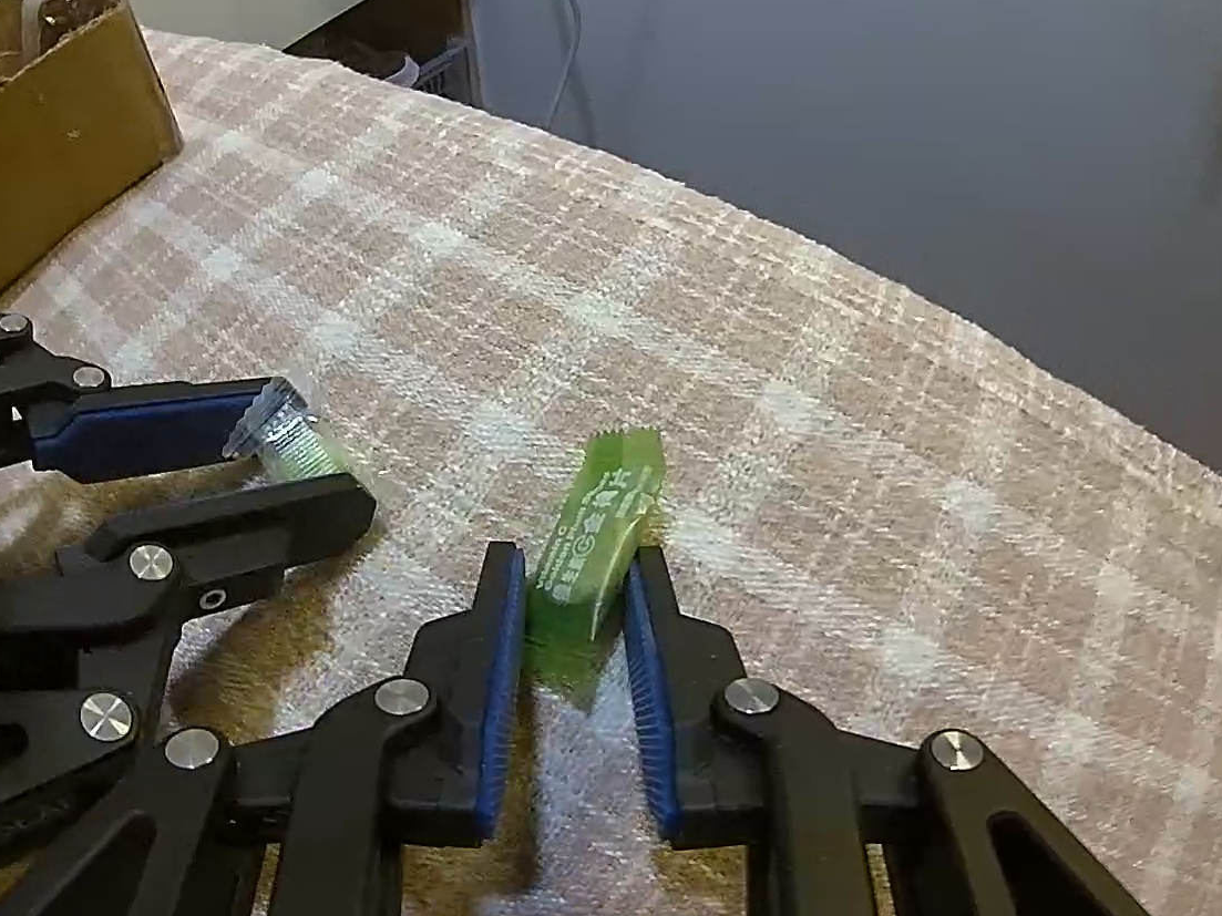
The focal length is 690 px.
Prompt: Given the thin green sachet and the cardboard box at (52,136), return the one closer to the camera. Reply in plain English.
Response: When the thin green sachet and the cardboard box at (52,136) are compared by distance to the camera, the closer is the thin green sachet.

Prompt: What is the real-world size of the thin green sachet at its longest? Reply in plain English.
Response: The true length of the thin green sachet, not its pixel size, is 5.4 cm.

